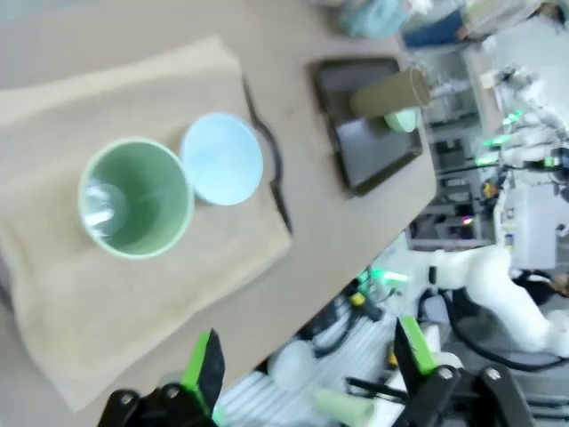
distance from camera to the spot at pixel x=480, y=147?
=> 2199 millimetres
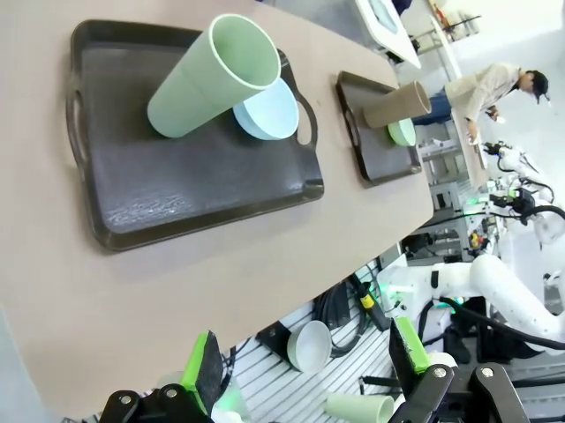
distance from camera to the spot at pixel x=425, y=380?
=> 84 millimetres
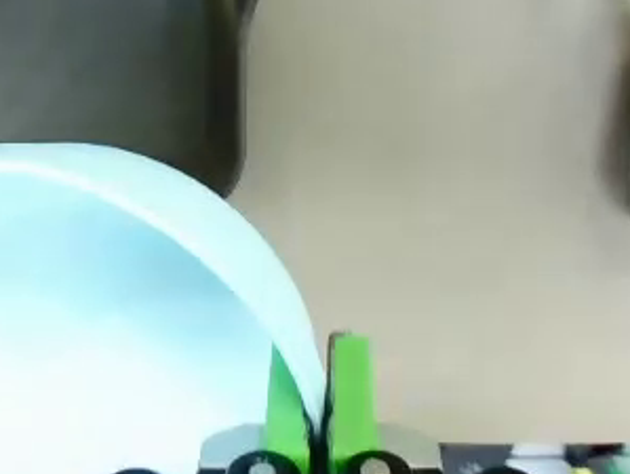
distance from camera to the spot at pixel x=437, y=97?
=> 344 millimetres
